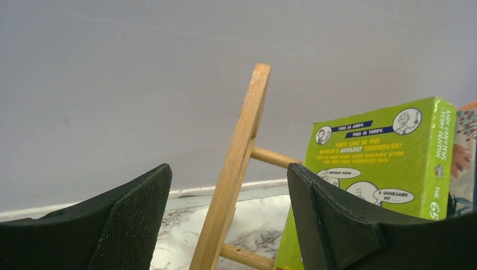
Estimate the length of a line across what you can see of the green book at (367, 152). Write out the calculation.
Physical span ≈ 13.2 cm
Opposite edges: (308, 147), (451, 160)
Span in pixels = √((451 − 308)² + (160 − 147)²) = 144 px
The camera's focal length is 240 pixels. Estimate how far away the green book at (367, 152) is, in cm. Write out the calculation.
Distance from the camera = focal length × physical span ÷ span in pixels = 240 × 13.2 ÷ 144 = 22.0 cm
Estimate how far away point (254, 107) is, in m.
0.168
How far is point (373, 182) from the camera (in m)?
0.195
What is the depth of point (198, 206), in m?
0.369
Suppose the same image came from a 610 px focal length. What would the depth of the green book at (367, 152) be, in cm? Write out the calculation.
Distance from the camera = focal length × physical span ÷ span in pixels = 610 × 13.2 ÷ 144 = 55.9 cm
